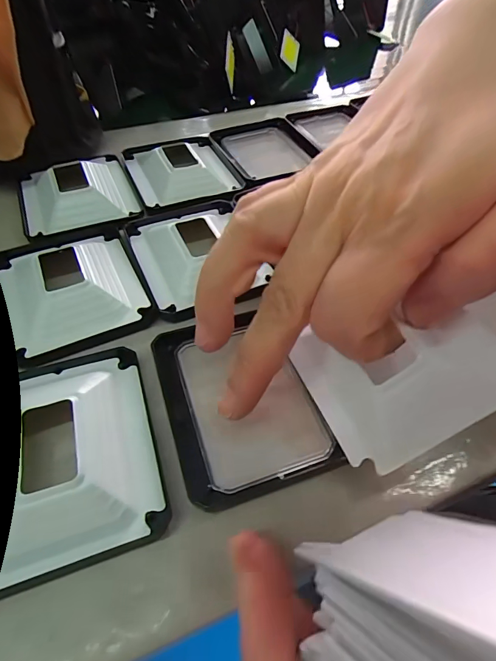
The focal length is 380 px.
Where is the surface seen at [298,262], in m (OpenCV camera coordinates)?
(0.017, -0.023, 0.129)

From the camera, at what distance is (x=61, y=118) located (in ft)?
0.876

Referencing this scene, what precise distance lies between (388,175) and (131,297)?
4.98 inches

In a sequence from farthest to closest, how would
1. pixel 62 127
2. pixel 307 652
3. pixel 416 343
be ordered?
pixel 62 127
pixel 416 343
pixel 307 652

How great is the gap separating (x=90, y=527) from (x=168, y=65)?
1.325 feet

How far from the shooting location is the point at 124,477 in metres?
0.133

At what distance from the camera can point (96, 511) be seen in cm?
12.7

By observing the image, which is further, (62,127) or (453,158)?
(62,127)

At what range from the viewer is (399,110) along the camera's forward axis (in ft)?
0.431

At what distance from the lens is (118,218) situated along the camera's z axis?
232 millimetres

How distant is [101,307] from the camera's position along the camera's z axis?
7.00 inches

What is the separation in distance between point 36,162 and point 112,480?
23.0 cm

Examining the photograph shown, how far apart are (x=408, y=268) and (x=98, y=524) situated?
128 millimetres

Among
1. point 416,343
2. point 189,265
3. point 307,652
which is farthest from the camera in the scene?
point 189,265

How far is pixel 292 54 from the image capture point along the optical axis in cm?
43.5

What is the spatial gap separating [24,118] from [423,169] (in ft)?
0.772

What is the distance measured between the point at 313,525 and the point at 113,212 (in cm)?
20.1

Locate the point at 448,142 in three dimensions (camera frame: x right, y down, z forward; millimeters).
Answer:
(60, -56, 114)

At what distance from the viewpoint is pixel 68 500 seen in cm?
12.4

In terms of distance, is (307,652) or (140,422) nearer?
(307,652)

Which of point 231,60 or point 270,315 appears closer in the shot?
point 270,315

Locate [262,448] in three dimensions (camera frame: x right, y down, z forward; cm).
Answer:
(0.6, 4.8, 15.7)

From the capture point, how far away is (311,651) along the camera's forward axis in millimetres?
83
